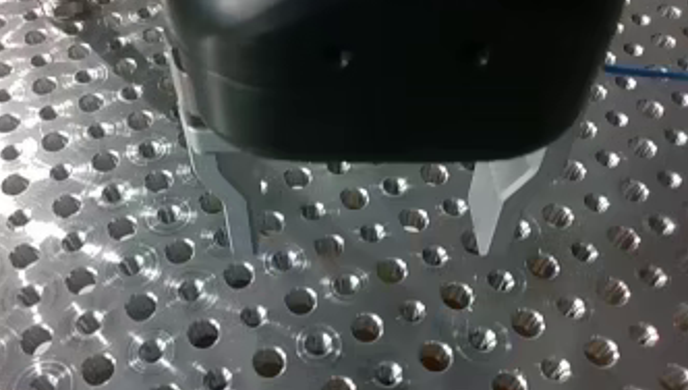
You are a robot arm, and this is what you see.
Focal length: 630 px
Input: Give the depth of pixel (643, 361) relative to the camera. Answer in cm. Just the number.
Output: 17.2
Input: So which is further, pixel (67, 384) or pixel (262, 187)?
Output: pixel (262, 187)
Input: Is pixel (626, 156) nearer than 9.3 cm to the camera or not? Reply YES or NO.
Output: NO
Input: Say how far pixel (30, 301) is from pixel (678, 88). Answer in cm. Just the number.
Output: 22.9
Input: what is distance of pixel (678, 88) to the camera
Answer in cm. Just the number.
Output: 23.5
